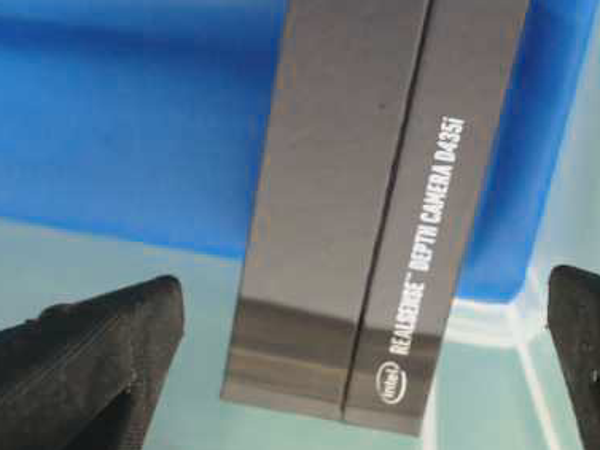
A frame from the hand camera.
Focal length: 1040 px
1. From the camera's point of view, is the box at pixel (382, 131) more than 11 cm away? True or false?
True
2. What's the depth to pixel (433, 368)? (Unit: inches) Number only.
9.9
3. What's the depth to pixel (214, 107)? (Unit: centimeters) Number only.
32.7
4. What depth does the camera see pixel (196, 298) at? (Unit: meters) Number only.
0.347
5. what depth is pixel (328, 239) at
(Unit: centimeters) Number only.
24.5
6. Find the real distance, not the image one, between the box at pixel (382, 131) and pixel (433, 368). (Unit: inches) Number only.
2.4
